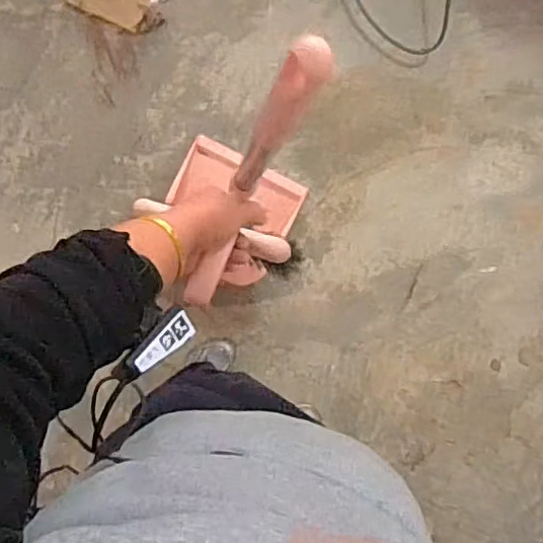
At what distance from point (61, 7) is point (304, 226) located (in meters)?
0.661

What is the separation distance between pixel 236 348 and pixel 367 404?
30.0 centimetres

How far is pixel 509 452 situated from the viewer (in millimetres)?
1306

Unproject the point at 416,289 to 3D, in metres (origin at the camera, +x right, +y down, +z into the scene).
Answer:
(0.295, 0.039, 1.302)

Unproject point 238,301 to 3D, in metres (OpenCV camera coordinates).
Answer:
(-0.073, 0.062, 1.234)

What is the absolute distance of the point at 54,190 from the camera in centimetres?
121.4

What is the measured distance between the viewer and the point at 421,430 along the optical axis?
1.289 metres

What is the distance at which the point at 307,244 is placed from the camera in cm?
127.7

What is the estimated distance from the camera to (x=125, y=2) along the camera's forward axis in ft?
4.067

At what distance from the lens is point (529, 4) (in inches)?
52.41

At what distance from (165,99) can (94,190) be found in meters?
0.235

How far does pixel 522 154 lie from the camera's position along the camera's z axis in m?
1.342

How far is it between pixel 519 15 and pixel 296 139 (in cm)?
53.3

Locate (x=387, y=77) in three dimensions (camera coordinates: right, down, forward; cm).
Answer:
(22.7, -39.0, 128.0)

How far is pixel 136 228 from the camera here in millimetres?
466

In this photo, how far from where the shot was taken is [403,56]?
128.8cm

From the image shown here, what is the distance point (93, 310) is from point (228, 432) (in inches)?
6.04

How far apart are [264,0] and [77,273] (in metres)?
1.033
